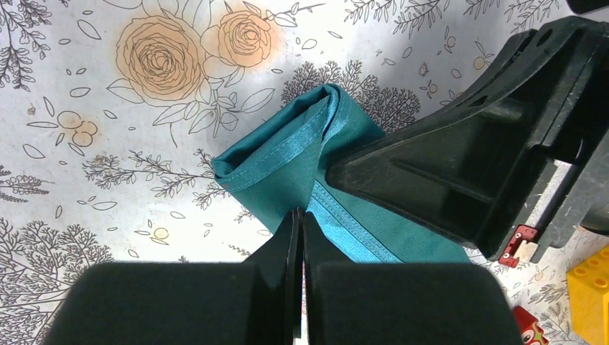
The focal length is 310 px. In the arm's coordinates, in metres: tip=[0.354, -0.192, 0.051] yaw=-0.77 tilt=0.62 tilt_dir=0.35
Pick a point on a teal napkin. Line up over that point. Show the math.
Teal napkin: at (271, 168)
Spot straight below the gripper: (282, 187)
Offset right in the picture ≈ -0.014 m
Offset up in the picture ≈ 0.024 m
Picture right, in the arm's axes = (cos(yaw), sin(yaw)) = (cos(-0.77), sin(-0.77)) = (0.718, -0.696)
Picture up, in the arm's axes = (-sin(yaw), cos(yaw)) = (0.696, 0.718)
Move = offset right × picture right + offset up × picture up = -0.014 × (0.718, -0.696) + 0.024 × (0.696, 0.718) = (0.007, 0.027) m
New position = tip + move = (0.354, -0.192) + (0.007, 0.027) = (0.361, -0.165) m
Distance to move = √(0.007² + 0.027²) = 0.028 m
Lined up to begin with (within 0.02 m)? 0.028 ≥ 0.02, so no
